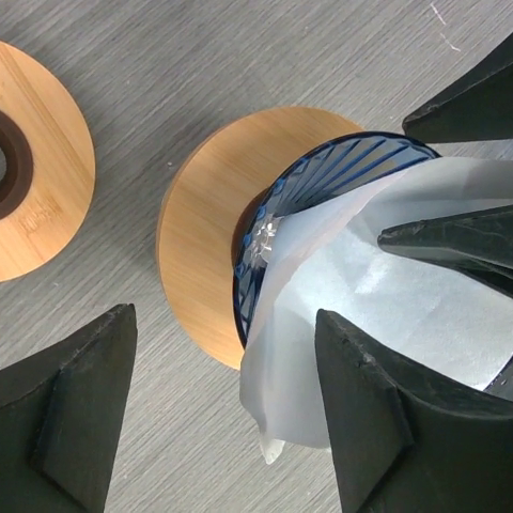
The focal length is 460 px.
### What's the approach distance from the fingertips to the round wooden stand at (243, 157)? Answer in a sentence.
Depth-wise, along the approach, the round wooden stand at (243, 157) lies in front of the fingers by 6.9 centimeters.

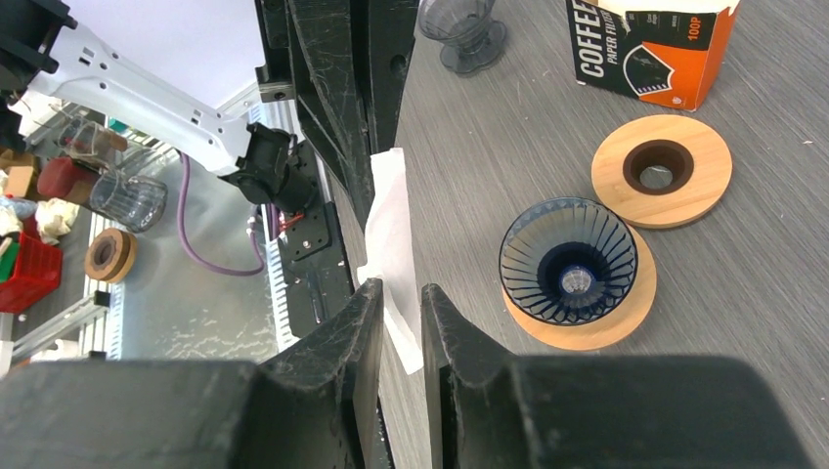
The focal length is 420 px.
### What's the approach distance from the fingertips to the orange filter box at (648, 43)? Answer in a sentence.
Depth-wise, along the approach, the orange filter box at (648, 43) lies in front of the fingers by 30.5 centimeters.

